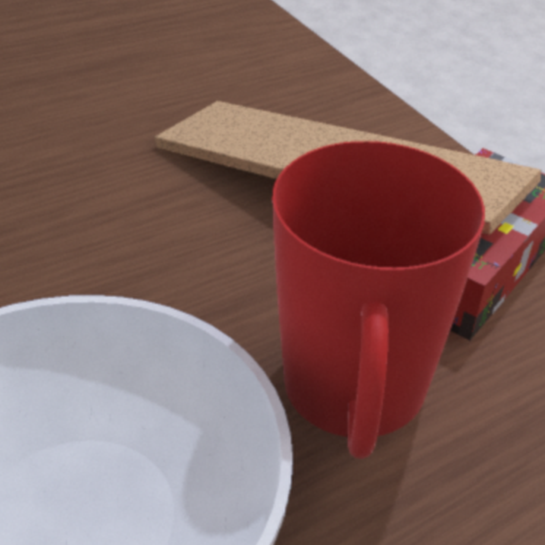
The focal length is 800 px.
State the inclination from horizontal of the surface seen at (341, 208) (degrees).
87
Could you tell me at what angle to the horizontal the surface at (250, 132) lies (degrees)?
12
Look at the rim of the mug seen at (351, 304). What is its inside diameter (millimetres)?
82
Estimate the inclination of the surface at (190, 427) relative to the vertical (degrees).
60
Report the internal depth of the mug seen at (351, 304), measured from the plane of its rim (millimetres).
104
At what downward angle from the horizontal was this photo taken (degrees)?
42
